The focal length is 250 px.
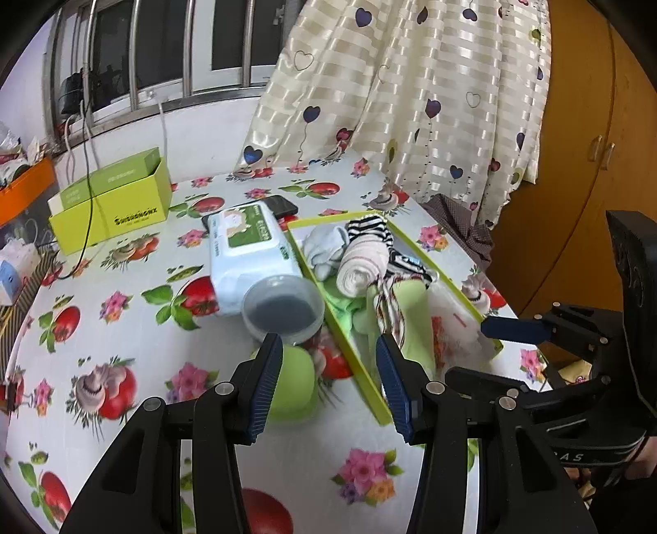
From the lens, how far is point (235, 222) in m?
0.281

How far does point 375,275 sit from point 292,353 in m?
0.108

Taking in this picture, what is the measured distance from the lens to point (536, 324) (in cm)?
13.3

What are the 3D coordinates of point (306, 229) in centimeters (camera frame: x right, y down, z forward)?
(-2.8, -6.8, 36.1)

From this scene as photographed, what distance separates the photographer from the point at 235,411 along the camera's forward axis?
0.070 meters

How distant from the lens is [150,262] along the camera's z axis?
31.5 cm

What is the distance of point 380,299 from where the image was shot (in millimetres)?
203

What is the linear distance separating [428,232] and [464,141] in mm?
500

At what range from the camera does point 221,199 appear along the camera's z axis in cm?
47.1

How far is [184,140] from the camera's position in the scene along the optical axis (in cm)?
46.4

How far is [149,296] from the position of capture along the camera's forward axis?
0.269 meters

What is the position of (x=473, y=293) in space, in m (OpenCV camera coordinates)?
(0.208, 0.025, 0.314)

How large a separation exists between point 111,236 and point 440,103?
35.84 inches

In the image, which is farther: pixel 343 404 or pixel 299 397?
pixel 343 404

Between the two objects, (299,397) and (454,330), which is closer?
(299,397)

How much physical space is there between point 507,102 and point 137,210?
3.419 ft

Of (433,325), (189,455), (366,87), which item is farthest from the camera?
(366,87)

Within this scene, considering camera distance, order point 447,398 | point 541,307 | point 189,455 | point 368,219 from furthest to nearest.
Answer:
point 541,307, point 368,219, point 189,455, point 447,398

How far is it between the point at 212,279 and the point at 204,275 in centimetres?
9.0

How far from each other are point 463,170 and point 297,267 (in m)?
0.740

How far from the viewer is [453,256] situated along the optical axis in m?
0.355

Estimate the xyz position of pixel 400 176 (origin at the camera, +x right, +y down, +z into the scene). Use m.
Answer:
(0.205, -0.276, 0.640)

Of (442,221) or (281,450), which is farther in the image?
(442,221)
